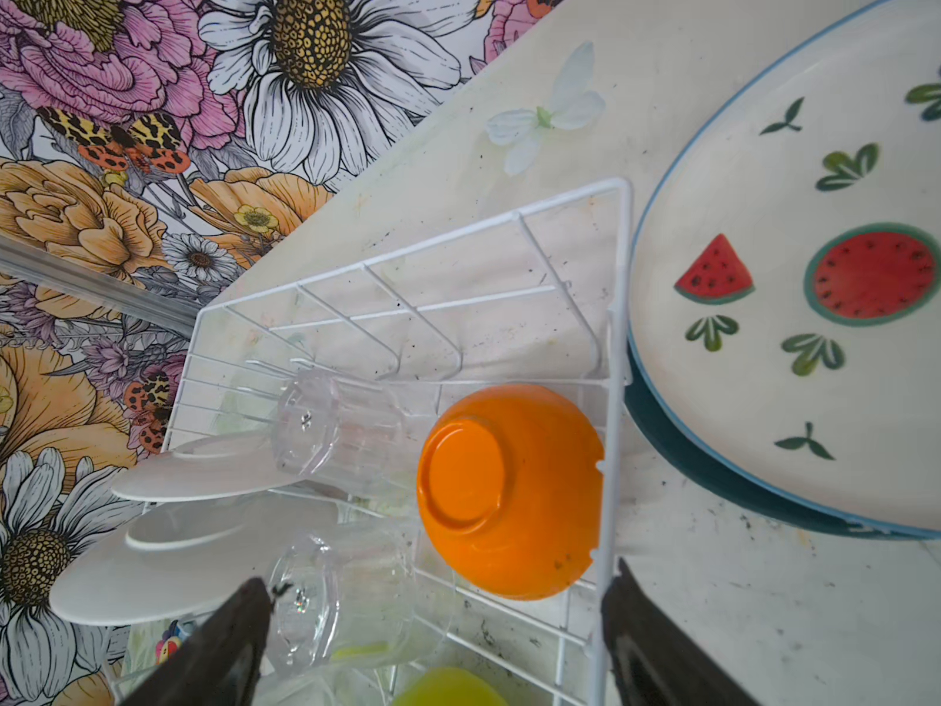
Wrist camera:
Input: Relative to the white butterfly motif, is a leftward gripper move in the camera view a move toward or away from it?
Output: away from
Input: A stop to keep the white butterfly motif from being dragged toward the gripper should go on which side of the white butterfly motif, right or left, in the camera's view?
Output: left
